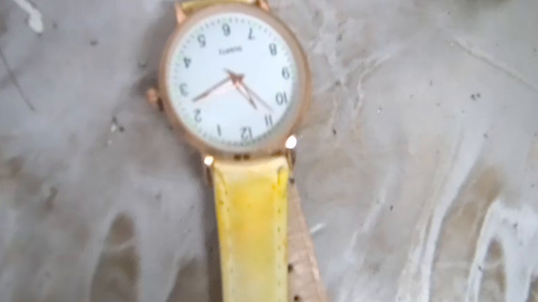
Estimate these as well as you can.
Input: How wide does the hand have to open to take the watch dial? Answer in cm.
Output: 2.7cm
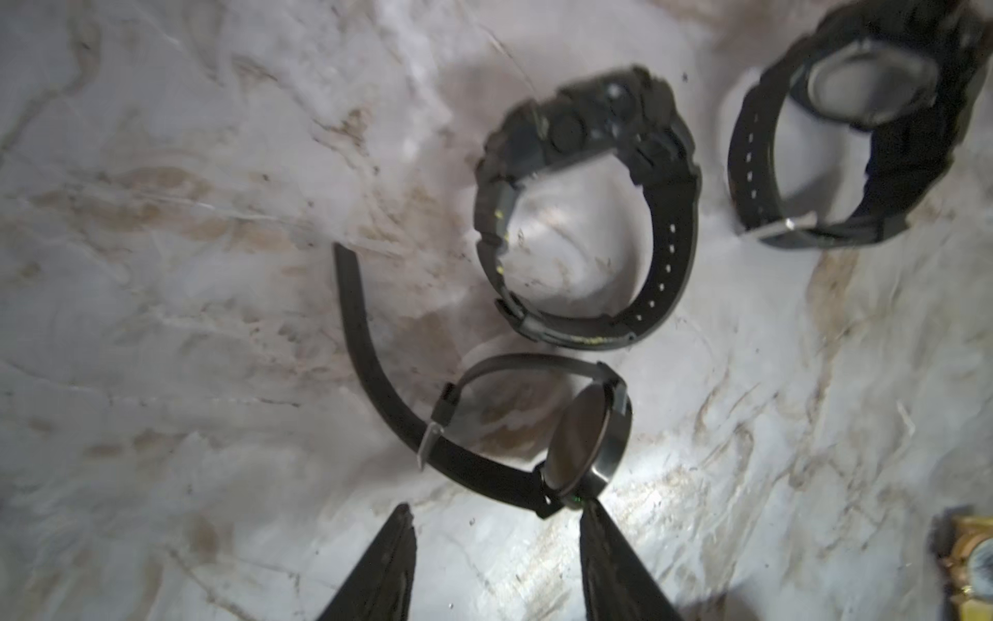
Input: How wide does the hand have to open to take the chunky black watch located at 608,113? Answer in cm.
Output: 7.4cm
